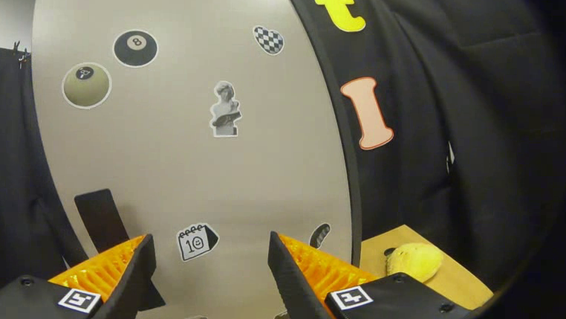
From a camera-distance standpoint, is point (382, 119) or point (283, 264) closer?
point (283, 264)

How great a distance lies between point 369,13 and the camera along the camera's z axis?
2.927ft

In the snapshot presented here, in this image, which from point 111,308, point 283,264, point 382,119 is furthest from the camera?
point 382,119

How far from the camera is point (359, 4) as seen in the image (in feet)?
2.90

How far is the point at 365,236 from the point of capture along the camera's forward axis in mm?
955

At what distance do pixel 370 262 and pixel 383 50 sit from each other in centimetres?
96.3

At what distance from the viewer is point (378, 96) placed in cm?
90.8

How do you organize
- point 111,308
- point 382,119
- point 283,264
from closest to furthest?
point 111,308 → point 283,264 → point 382,119

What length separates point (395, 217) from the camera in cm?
98.3

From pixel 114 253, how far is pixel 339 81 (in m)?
0.92

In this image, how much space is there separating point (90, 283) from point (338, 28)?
43.64 inches

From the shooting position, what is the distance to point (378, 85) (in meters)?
0.91

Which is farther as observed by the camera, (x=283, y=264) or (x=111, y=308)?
(x=283, y=264)

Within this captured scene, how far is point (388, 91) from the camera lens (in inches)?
36.16

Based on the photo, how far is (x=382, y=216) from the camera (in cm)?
96.2

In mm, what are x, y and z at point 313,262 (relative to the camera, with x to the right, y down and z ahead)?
(20, 59, 111)

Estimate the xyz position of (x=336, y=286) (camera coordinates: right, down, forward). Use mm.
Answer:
(28, 62, 89)

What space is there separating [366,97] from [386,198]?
1.579 feet

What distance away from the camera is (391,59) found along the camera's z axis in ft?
2.99

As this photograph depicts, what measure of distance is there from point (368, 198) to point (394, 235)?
0.22 meters

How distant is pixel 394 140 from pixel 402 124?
9.0 centimetres

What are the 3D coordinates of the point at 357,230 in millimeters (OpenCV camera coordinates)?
(147, 148, 411)
